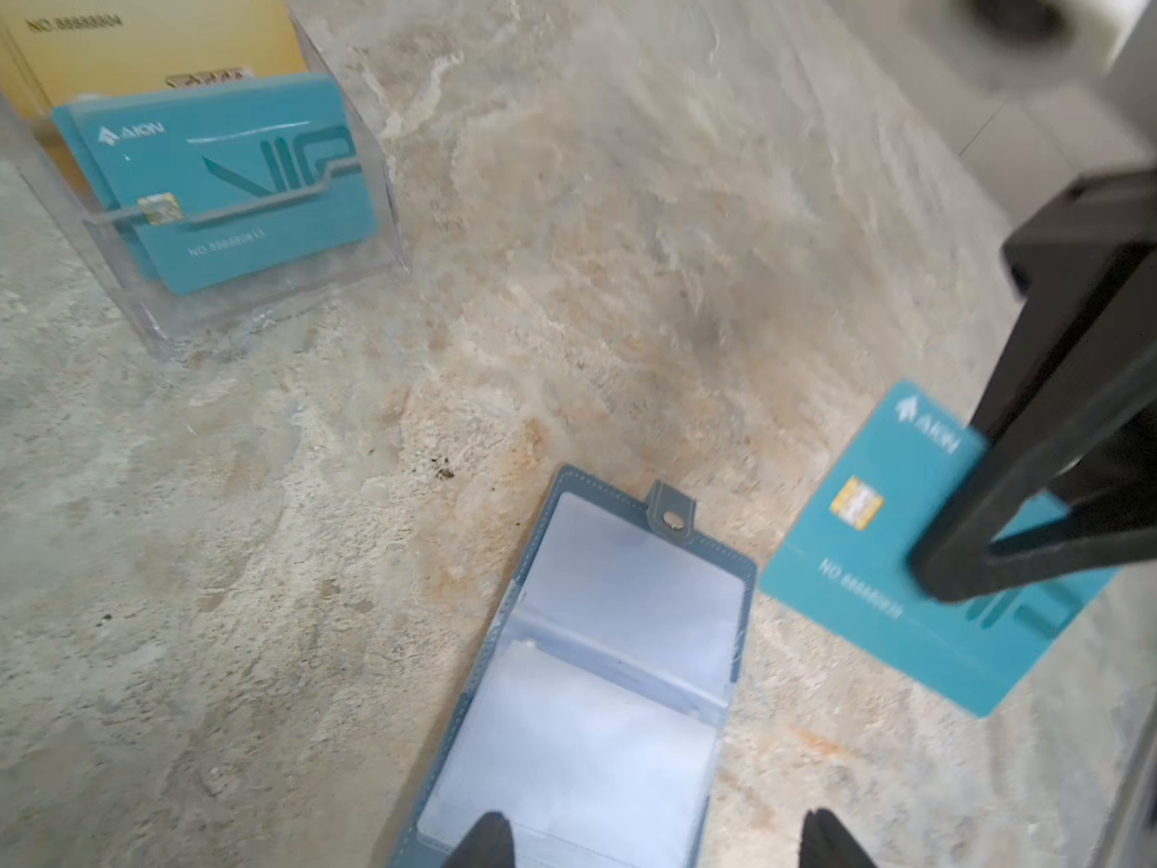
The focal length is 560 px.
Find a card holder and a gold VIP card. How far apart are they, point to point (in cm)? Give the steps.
Card holder: pixel (590, 717), depth ≈ 21.2 cm
Gold VIP card: pixel (67, 39), depth ≈ 18.5 cm
Gap across the image ≈ 27.4 cm
Depth gap = 21.2 - 18.5 = 2.7 cm
Total distance = sqrt(gap across the image^2 + depth gap^2) = sqrt(27.4^2 + 2.7^2) = 27.5 cm
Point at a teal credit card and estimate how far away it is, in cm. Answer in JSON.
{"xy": [837, 573], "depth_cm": 13.6}
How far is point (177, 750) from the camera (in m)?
0.174
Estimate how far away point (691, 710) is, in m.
0.227
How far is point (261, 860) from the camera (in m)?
0.171
